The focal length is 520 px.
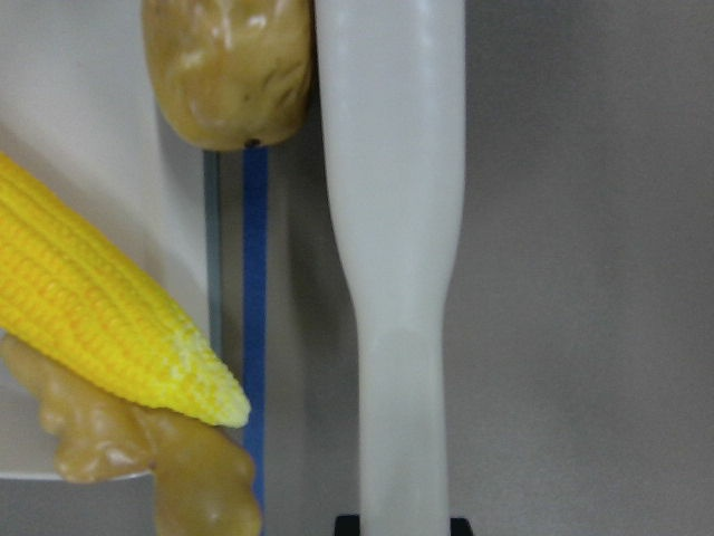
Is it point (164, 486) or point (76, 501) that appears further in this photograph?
point (76, 501)

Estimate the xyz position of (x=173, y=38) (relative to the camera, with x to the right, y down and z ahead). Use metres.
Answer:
(-0.050, -0.062, 0.140)

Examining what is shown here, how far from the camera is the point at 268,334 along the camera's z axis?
0.742ft

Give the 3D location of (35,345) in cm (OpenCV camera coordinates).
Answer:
(-11.6, 2.9, 18.5)

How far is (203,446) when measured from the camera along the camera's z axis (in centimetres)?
19.1

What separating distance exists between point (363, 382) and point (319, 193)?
102mm

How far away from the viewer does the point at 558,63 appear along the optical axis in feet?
0.625

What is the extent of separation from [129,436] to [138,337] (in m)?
0.041

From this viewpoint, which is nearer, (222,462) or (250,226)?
(222,462)

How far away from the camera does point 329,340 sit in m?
0.225

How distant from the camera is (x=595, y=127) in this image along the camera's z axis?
0.195 m

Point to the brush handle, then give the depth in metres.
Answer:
(397, 280), 0.123 metres

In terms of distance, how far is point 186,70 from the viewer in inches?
5.55

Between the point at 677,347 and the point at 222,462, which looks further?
the point at 677,347

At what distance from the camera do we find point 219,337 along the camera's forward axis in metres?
0.227

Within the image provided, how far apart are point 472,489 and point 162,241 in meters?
0.177

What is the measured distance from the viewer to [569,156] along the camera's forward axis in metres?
0.198

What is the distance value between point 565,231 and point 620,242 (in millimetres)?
22
